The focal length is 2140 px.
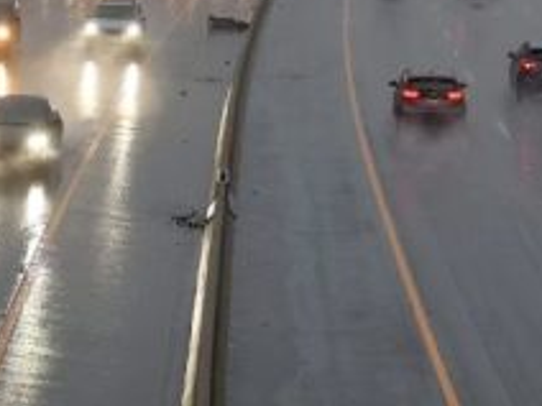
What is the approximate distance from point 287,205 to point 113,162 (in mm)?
5442

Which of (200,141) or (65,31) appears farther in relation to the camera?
(65,31)

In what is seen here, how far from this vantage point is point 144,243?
3408cm

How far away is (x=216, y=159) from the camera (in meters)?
43.0

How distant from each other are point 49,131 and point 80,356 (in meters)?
16.4

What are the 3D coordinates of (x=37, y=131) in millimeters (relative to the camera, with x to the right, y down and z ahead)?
(-4581, -1402, 41989)

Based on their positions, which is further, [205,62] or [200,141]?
[205,62]

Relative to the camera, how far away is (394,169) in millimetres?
43074

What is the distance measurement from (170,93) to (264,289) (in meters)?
23.1

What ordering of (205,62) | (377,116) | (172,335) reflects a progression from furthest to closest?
(205,62) → (377,116) → (172,335)

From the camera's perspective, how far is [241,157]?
145 feet

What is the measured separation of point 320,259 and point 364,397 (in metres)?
8.84

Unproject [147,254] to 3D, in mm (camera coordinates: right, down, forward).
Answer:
(-1911, 796, 33247)

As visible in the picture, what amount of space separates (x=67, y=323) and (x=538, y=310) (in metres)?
6.61

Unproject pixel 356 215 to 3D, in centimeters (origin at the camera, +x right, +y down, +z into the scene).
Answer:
(147, 22, 3762)

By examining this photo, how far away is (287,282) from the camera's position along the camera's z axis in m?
31.9

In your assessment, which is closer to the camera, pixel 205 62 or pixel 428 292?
pixel 428 292

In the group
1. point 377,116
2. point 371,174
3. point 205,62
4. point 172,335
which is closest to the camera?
point 172,335

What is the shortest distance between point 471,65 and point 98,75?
11719 millimetres

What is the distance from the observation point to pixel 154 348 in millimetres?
26895

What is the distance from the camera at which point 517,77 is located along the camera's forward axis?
5620 centimetres

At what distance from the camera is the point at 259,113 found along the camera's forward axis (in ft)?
168

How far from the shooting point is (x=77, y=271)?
31634 millimetres
